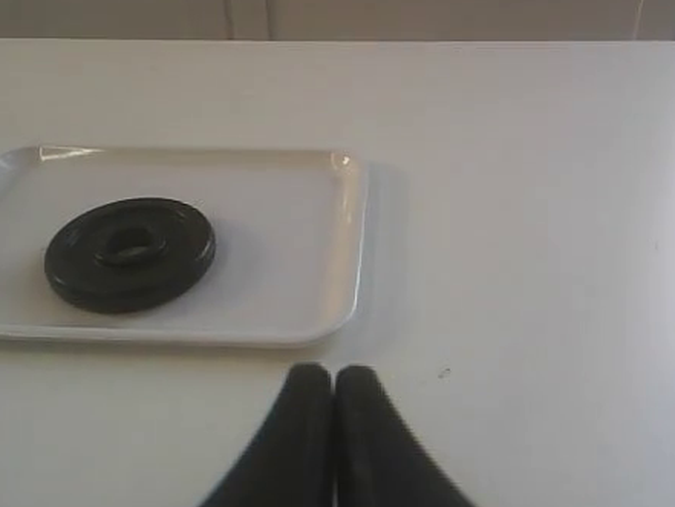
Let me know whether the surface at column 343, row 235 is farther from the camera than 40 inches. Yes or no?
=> no
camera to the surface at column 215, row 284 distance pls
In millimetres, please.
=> 439 millimetres
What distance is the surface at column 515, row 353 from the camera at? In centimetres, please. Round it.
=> 39 centimetres
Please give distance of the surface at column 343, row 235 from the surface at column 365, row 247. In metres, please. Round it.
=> 0.02 metres
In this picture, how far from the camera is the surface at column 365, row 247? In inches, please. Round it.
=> 18 inches
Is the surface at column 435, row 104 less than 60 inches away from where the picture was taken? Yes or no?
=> yes
